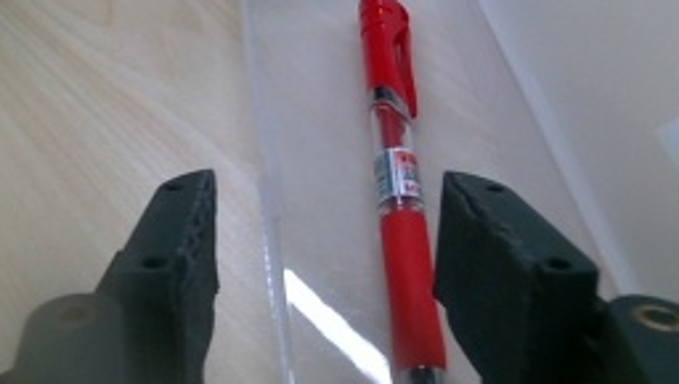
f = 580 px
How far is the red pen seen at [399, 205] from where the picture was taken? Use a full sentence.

The red pen seen at [399, 205] has a depth from the camera of 0.148 meters.

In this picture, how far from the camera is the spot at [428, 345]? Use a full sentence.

The estimated depth of the spot at [428, 345] from the camera is 0.130 meters.

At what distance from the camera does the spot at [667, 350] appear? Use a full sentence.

The spot at [667, 350] has a depth from the camera of 0.066 meters.

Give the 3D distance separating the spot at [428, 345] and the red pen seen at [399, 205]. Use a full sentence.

The straight-line distance between the spot at [428, 345] and the red pen seen at [399, 205] is 0.036 meters.

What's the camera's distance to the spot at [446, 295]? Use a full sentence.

Relative to the camera, the spot at [446, 295] sits at a depth of 0.101 meters.

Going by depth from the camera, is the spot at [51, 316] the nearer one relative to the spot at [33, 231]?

Yes.

